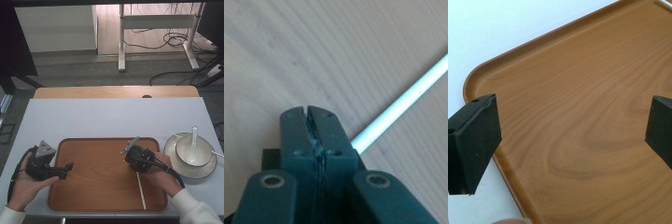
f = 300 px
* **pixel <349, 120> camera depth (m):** 0.118
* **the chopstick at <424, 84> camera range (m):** 0.130
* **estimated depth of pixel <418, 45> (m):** 0.132
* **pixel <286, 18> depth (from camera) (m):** 0.116
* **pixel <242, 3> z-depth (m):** 0.111
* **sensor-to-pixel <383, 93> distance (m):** 0.124
